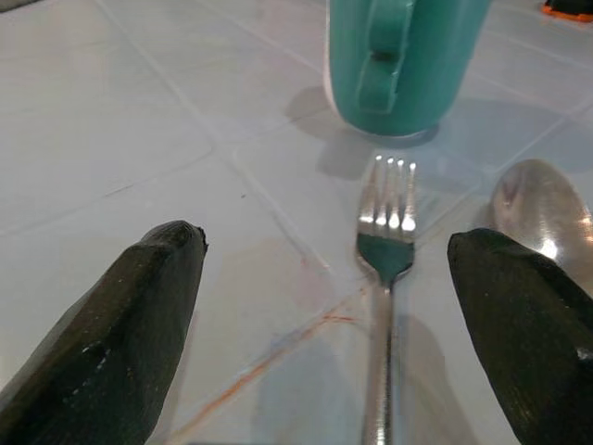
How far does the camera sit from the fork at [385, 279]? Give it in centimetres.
13.8 centimetres
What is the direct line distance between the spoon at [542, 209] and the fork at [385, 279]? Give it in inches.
2.6 inches
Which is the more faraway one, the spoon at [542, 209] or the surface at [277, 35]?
The surface at [277, 35]
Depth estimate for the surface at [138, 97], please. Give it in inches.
9.4 inches
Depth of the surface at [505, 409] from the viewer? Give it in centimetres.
7.5 centimetres
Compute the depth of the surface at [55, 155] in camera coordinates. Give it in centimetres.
19.0 centimetres
